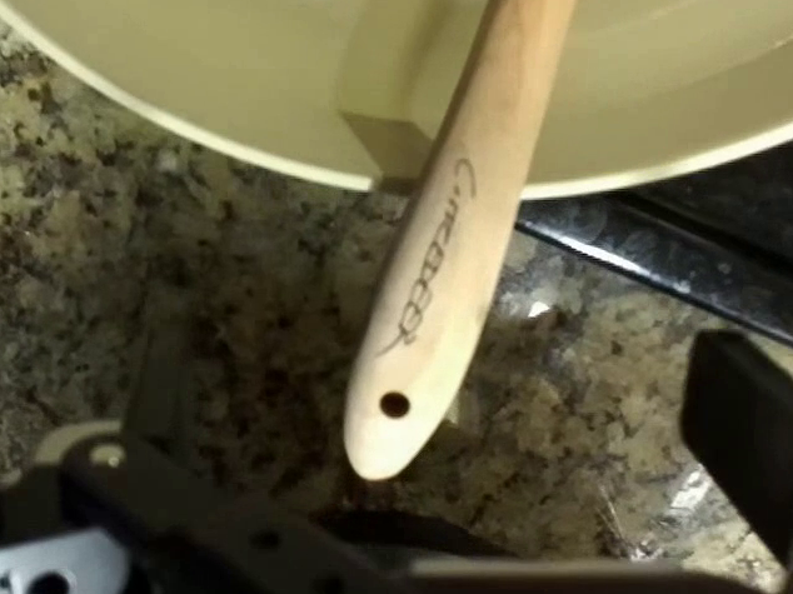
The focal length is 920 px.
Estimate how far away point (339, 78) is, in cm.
22.3
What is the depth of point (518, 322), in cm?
32.8
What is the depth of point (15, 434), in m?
0.377
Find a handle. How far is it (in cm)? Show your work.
Pixel: (443, 270)
Edges: (440, 134), (528, 163)
Span in pixels = √((528 − 440)² + (163 − 134)²) = 93 px
Real span ≈ 1.7 cm
Distance = focal length × real span / span in pixels = 920 × 1.7 / 93 = 16.8 cm
